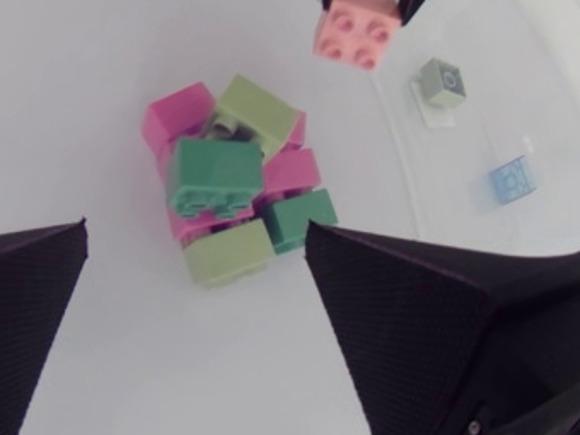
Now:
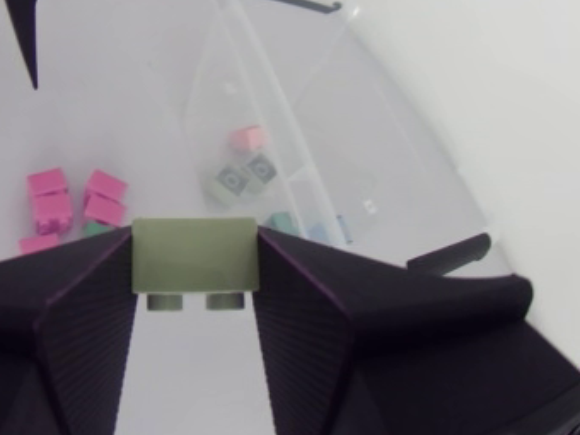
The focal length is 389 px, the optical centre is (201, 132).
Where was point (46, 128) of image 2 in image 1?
[160, 21]
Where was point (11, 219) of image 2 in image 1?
[118, 169]
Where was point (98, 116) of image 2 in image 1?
[232, 5]
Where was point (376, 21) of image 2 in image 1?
out of view
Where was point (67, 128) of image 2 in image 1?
[191, 21]
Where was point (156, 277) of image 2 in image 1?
moved
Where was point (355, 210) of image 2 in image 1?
[519, 147]
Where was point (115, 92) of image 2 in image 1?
out of view
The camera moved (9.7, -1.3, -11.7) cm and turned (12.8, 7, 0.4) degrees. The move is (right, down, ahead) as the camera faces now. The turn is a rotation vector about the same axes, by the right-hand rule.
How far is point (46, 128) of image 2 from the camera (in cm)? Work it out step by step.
Same point in image 1: (160, 21)
Lens distortion: too large to triangulate
Depth ≈ 36.6 cm
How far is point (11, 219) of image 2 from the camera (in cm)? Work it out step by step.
Same point in image 1: (118, 169)
Lens distortion: too large to triangulate
Depth ≈ 29.7 cm
